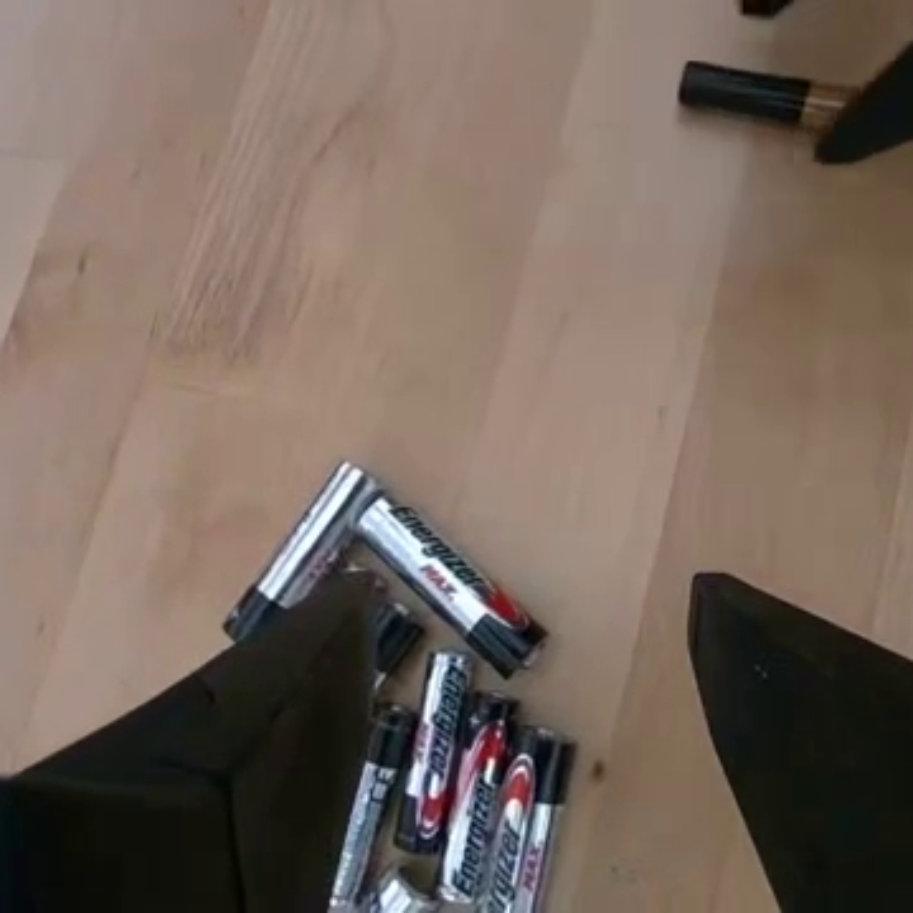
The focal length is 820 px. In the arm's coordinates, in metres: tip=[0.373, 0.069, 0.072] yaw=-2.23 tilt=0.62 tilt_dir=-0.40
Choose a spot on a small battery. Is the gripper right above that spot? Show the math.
Small battery: pixel (427, 789)
Where the gripper would land: (586, 635)
Offset right in the picture ≈ -0.036 m
Offset up in the picture ≈ -0.034 m
Picture right, in the arm's axes = (cos(yaw), sin(yaw)) = (cos(-2.23), sin(-2.23)) = (-0.612, -0.790)
Picture up, in the arm's axes = (-sin(yaw), cos(yaw)) = (0.790, -0.612)
Move = offset right * picture right + offset up * picture up = -0.036 * (-0.612, -0.790) + (-0.034) * (0.790, -0.612) = (-0.005, 0.049) m
Target = tip + move = (0.373, 0.069) + (-0.005, 0.049) = (0.368, 0.118) m
Length of the move = sqrt((-0.005)^2 + 0.049^2) = 0.049 m
Lined up (within 0.02 m)? 0.049 >= 0.02, so no
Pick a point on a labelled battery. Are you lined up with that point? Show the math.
Labelled battery: pixel (313, 546)
Where the gripper would land: (586, 635)
Offset right in the picture ≈ -0.063 m
Offset up in the picture ≈ 0.021 m
Picture right, in the arm's axes = (cos(yaw), sin(yaw)) = (cos(-2.23), sin(-2.23)) = (-0.612, -0.790)
Picture up, in the arm's axes = (-sin(yaw), cos(yaw)) = (0.790, -0.612)
Move = offset right * picture right + offset up * picture up = -0.063 * (-0.612, -0.790) + 0.021 * (0.790, -0.612) = (0.055, 0.037) m
Target = tip + move = (0.373, 0.069) + (0.055, 0.037) = (0.428, 0.106) m
Length of the move = sqrt(0.055^2 + 0.037^2) = 0.066 m
Lined up (within 0.02 m)? 0.066 >= 0.02, so no
